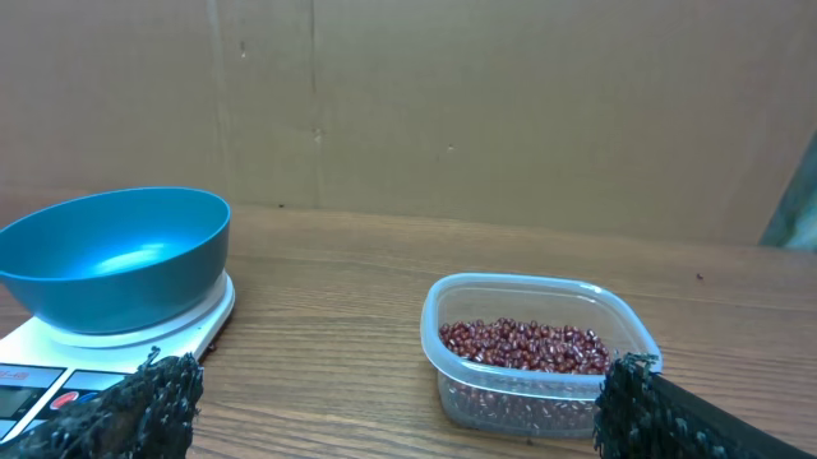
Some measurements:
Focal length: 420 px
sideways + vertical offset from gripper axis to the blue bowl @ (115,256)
left: 28 centimetres, down: 12 centimetres
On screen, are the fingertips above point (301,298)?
no
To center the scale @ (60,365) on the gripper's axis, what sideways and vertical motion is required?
left: 26 centimetres, down: 15 centimetres
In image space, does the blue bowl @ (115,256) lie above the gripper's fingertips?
yes
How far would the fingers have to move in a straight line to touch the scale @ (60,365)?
34 centimetres
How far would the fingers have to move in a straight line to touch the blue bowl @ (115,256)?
41 centimetres
